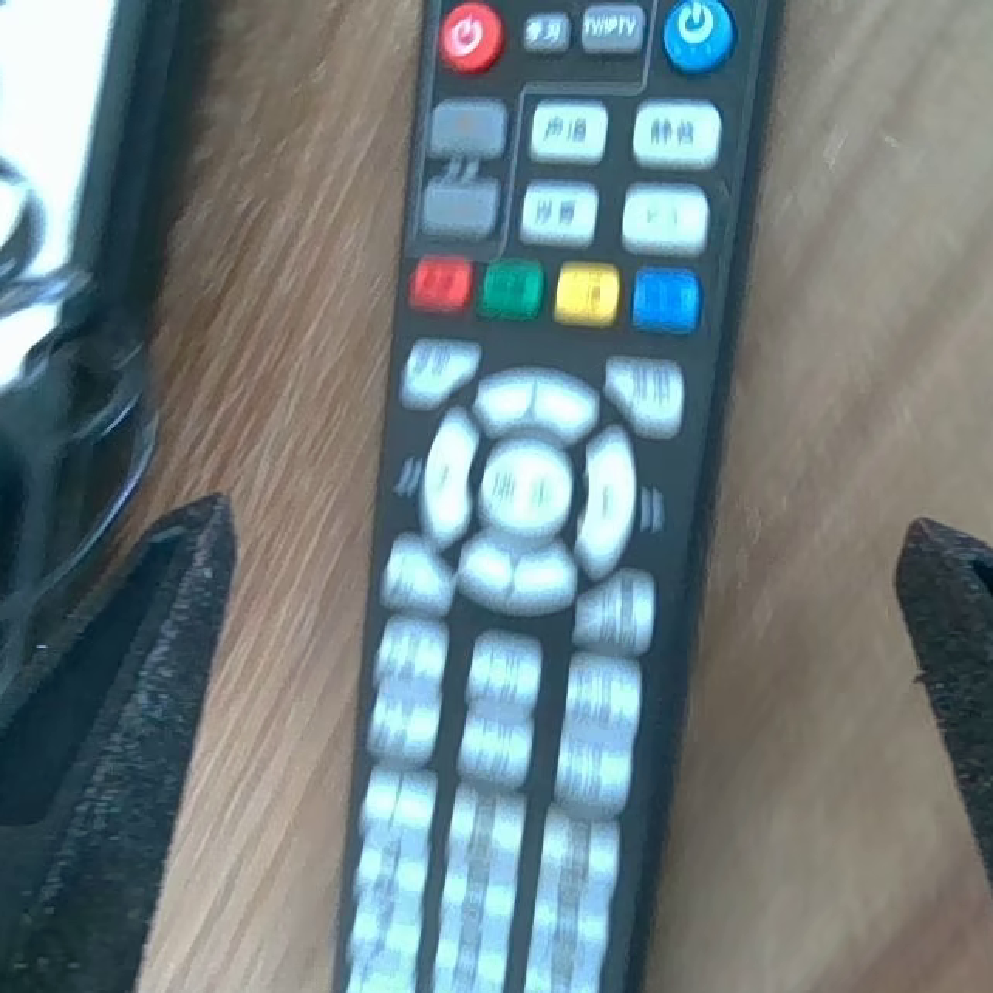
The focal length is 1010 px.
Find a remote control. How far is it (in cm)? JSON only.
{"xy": [588, 126], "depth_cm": 14.3}
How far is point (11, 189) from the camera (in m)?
0.155
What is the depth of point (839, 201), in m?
0.154
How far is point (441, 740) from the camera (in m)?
0.162
